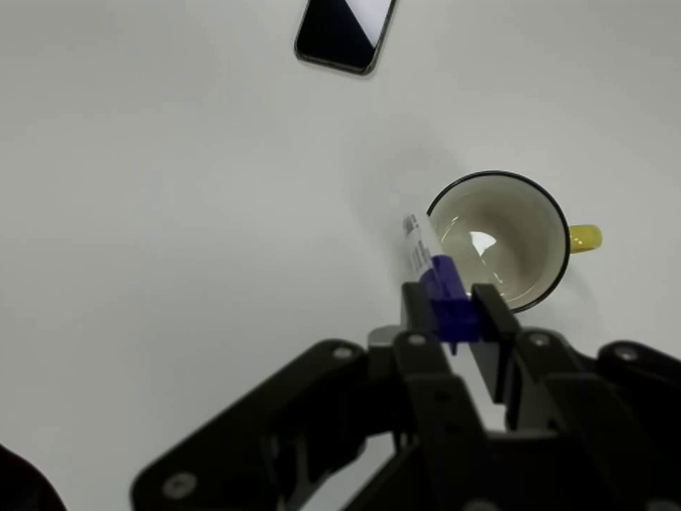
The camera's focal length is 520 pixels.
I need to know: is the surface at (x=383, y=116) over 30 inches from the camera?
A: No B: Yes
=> A
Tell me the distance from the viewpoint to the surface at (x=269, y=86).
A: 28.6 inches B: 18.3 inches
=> B
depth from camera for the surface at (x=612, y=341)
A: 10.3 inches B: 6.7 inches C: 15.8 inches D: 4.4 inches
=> C
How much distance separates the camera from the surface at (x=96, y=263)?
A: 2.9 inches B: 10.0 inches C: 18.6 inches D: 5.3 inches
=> C
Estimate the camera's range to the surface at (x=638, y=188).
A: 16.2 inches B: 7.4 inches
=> A
